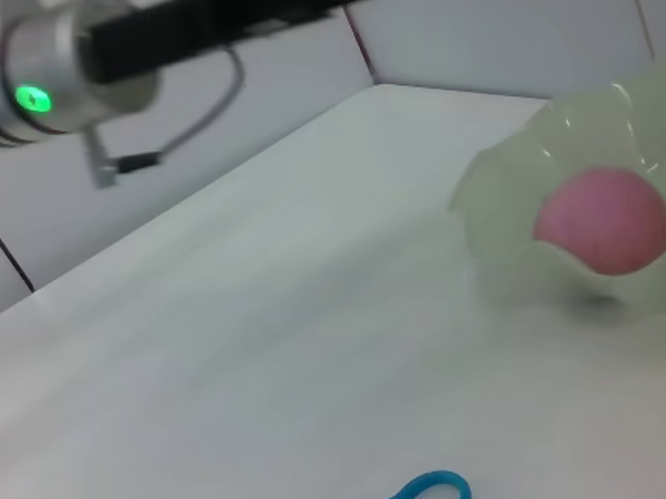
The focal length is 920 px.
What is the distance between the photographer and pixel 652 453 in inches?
14.65

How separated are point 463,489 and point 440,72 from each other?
0.545m

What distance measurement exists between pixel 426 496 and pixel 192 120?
0.574m

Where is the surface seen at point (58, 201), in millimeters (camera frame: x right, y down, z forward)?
(-253, -45, 859)

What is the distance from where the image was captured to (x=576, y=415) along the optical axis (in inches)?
16.11

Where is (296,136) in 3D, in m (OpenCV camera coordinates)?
(-0.037, -0.113, 0.926)

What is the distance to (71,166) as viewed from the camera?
855 millimetres

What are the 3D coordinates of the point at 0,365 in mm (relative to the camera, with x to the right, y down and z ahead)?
(-263, 92, 735)

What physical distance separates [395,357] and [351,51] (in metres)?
0.520

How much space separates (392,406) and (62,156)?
1.630ft

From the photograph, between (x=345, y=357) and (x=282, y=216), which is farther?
(x=282, y=216)

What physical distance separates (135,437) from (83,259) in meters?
0.372

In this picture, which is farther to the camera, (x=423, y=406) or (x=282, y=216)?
(x=282, y=216)

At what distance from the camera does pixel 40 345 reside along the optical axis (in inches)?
28.99

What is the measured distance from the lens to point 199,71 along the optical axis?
0.887m

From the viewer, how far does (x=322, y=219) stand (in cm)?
71.8

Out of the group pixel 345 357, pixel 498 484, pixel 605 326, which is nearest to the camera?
pixel 498 484

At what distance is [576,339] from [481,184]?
0.371 ft

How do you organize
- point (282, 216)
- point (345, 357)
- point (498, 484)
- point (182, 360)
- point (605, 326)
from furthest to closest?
point (282, 216), point (182, 360), point (345, 357), point (605, 326), point (498, 484)

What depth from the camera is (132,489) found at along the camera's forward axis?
1.660ft

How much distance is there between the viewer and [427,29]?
2.752ft

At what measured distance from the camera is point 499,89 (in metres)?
0.795

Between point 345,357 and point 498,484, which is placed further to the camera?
point 345,357
